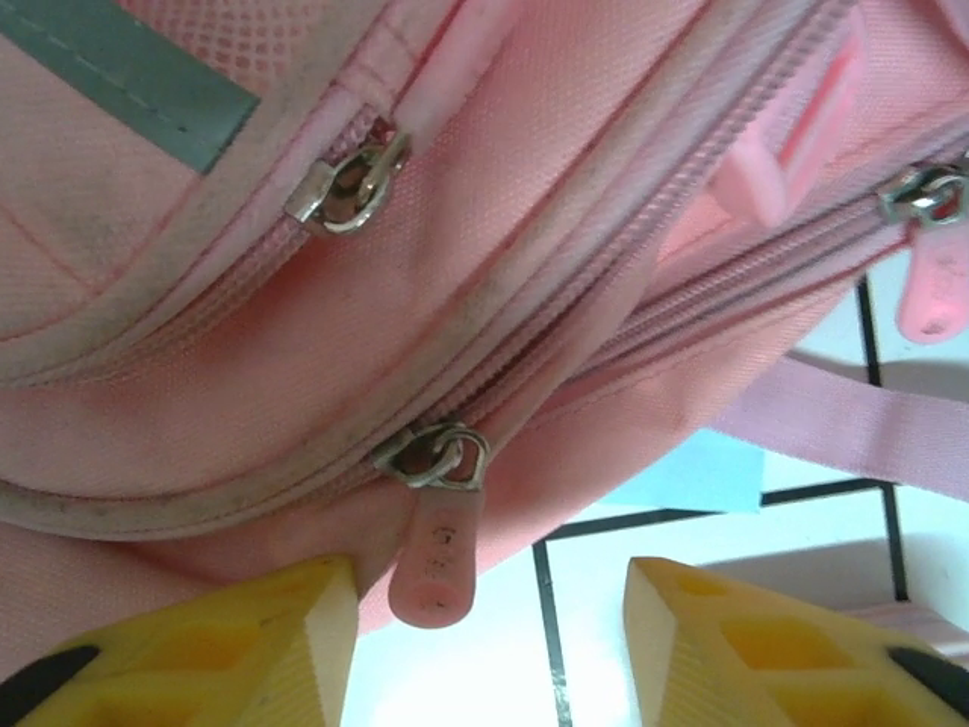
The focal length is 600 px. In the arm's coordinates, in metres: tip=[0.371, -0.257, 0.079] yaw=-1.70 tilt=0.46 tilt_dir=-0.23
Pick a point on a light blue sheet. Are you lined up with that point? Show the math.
Light blue sheet: pixel (689, 474)
Spot straight below the gripper: (490, 585)
Error right in the picture ~ 0.059 m
Error up in the picture ~ 0.005 m
Picture right, in the arm's axes = (cos(yaw), sin(yaw)) = (cos(-1.70), sin(-1.70)) = (-0.129, -0.992)
Picture up, in the arm's axes = (-sin(yaw), cos(yaw)) = (0.992, -0.129)
Move = error right * picture right + error up * picture up = 0.059 * (-0.129, -0.992) + 0.005 * (0.992, -0.129) = (-0.003, -0.059) m
New position = tip + move = (0.371, -0.257) + (-0.003, -0.059) = (0.368, -0.316) m
Distance to move = sqrt((-0.003)**2 + (-0.059)**2) = 0.059 m
Lined up (within 0.02 m)? 0.059 >= 0.02, so no
